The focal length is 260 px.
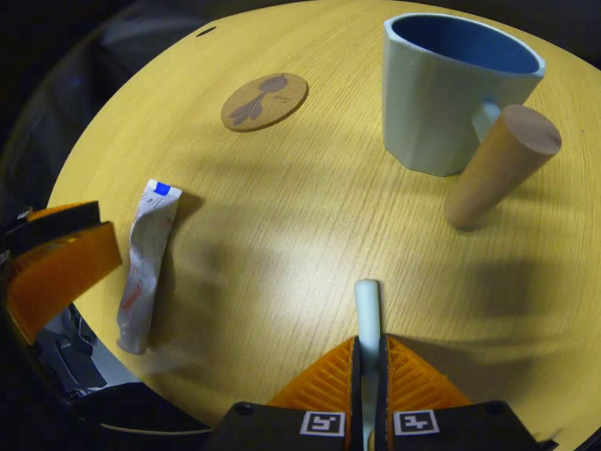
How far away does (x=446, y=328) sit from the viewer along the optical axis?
11.3cm

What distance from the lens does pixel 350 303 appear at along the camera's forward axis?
0.439 feet

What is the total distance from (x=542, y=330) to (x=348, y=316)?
12.9 centimetres

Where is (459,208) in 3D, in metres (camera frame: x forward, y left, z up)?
(0.101, -0.074, 0.010)

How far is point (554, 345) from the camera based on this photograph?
0.266 ft

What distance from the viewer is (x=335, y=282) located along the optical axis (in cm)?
13.9

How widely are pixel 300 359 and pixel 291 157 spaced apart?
149 mm

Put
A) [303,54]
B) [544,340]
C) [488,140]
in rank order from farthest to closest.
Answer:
1. [303,54]
2. [544,340]
3. [488,140]

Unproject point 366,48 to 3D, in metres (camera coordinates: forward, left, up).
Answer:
(0.195, -0.049, 0.211)

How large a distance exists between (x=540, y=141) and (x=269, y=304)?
15.8cm

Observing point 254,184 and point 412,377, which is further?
point 254,184

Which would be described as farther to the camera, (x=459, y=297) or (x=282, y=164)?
(x=282, y=164)

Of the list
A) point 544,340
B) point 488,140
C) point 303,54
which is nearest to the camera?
point 488,140

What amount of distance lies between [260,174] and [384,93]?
0.332 ft

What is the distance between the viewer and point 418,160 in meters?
0.132

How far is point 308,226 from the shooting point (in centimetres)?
15.4

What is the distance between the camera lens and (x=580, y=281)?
3.37 inches

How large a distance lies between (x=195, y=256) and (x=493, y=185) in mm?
183

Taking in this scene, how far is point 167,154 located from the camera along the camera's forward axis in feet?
0.715

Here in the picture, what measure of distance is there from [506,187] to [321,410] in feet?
0.365

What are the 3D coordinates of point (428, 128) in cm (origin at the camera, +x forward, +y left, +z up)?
(10.2, -5.8, 5.5)

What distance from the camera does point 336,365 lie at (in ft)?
0.320

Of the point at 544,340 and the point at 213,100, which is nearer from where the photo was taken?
the point at 544,340
